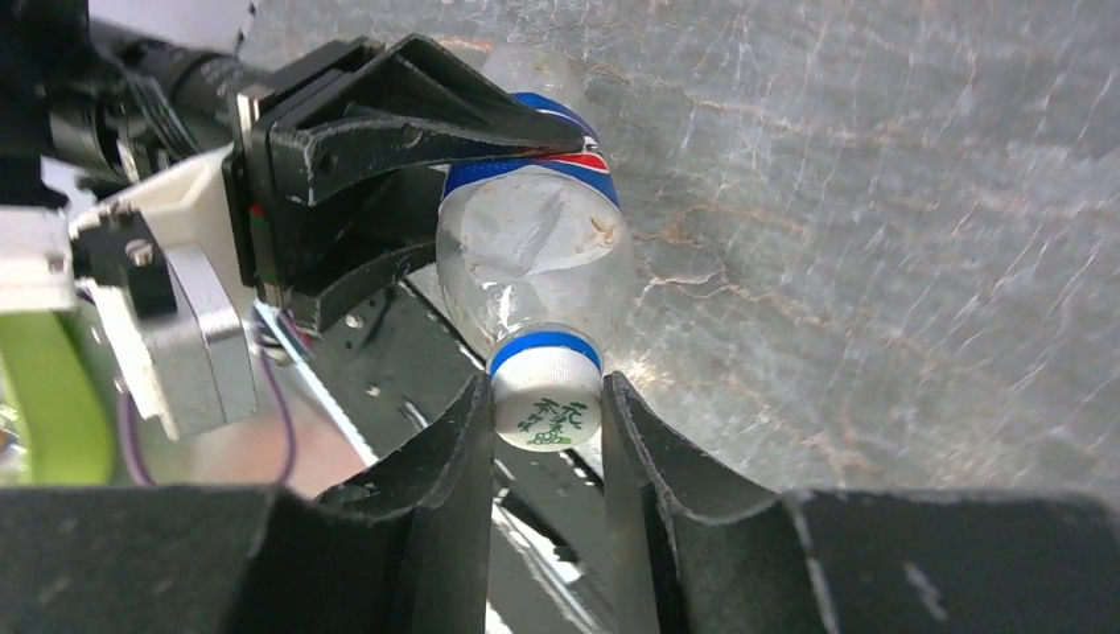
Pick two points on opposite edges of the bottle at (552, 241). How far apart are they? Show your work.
Physical size ≈ 6.5 cm
Edges: (438, 277), (623, 220)
Size in the image = sqrt((623 - 438)^2 + (277 - 220)^2) = 194 px
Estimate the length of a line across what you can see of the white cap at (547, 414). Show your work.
Physical size ≈ 2.8 cm
Edges: (547, 346), (547, 451)
Size in the image = 451 - 346 = 105 px
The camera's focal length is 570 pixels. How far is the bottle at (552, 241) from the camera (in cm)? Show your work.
Distance = focal length * physical size / size in the image = 570 * 6.5 / 194 = 19.1 cm
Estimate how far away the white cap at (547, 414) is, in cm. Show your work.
Distance = focal length * physical size / size in the image = 570 * 2.8 / 105 = 15.2 cm
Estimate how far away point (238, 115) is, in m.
0.162
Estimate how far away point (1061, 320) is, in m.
0.227
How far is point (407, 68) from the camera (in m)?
0.211
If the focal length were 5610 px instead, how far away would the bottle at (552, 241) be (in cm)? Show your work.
Distance = focal length * physical size / size in the image = 5610 * 6.5 / 194 = 188.0 cm
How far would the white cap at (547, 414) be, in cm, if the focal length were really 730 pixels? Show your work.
Distance = focal length * physical size / size in the image = 730 * 2.8 / 105 = 19.5 cm
